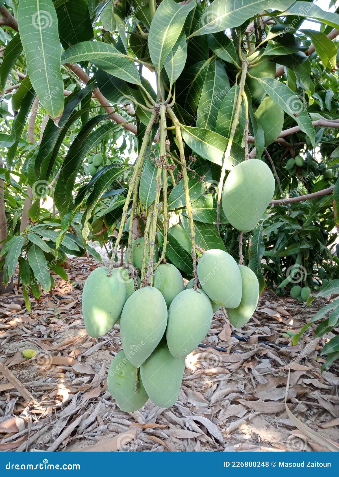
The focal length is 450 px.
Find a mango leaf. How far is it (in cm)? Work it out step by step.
Position in the image: (103, 59)
Opposite edges: (67, 48), (138, 72)
Size in the image = sqrt((138 - 67)**2 + (72 - 48)**2) = 75 px
Physical size ~ 11.5 cm
Depth = focal length * physical size / size in the image = 450 * 11.5 / 75 = 69.0 cm
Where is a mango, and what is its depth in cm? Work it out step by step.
Position in the image: (143, 324)
Opposite edges: (134, 365), (150, 286)
Size in the image = sqrt((150 - 134)**2 + (365 - 286)**2) = 81 px
Physical size ~ 11.0 cm
Depth = focal length * physical size / size in the image = 450 * 11.0 / 81 = 61.1 cm
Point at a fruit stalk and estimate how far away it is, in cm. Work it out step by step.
Position in the image: (186, 195)
Opposite edges: (170, 107), (196, 288)
Size in the image = sqrt((196 - 170)**2 + (288 - 107)**2) = 183 px
Physical size ~ 26.6 cm
Depth = focal length * physical size / size in the image = 450 * 26.6 / 183 = 65.4 cm
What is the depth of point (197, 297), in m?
0.629
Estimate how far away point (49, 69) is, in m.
0.589
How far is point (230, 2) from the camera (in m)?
0.697
